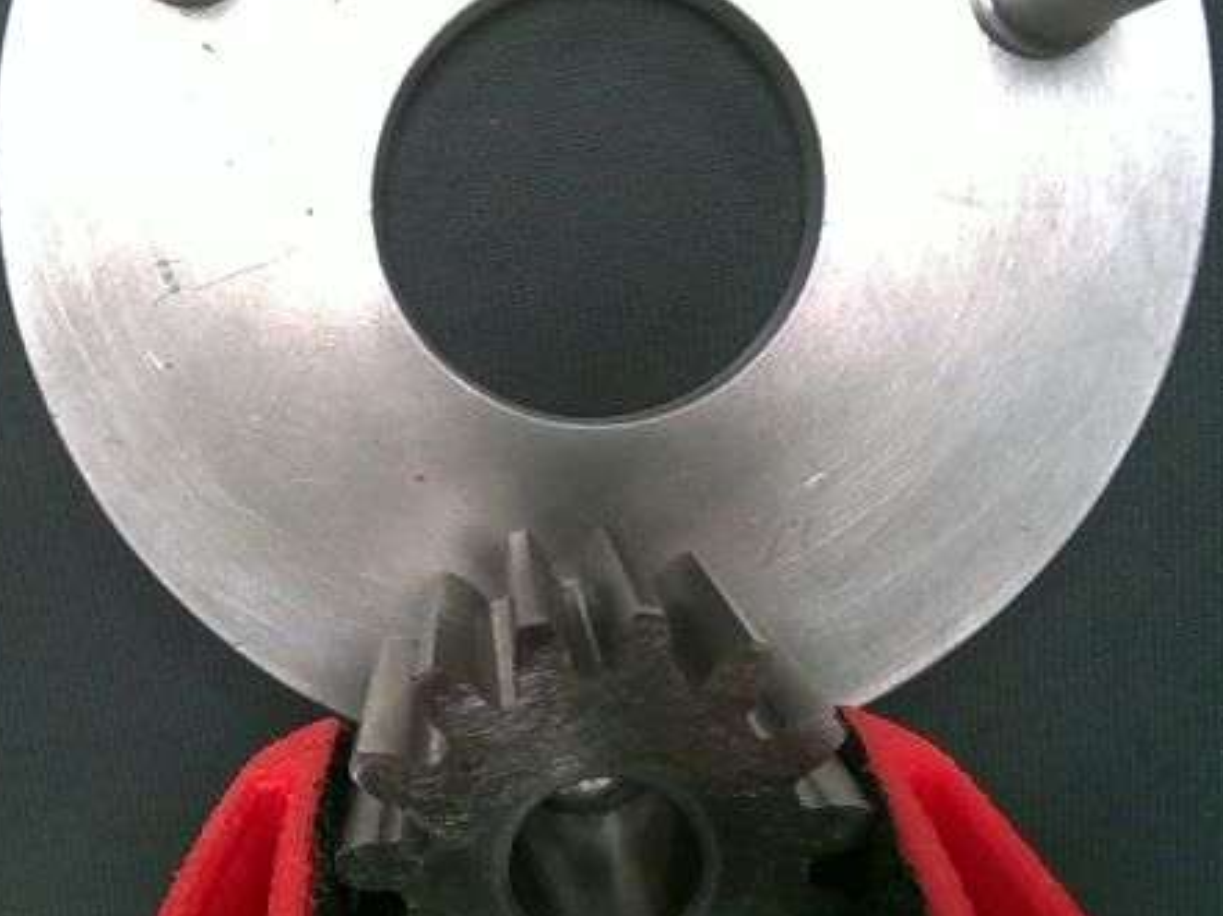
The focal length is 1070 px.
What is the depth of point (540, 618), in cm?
8.2
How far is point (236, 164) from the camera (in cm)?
11.9
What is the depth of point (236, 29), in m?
0.117
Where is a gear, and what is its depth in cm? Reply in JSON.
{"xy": [596, 809], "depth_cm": 9.1}
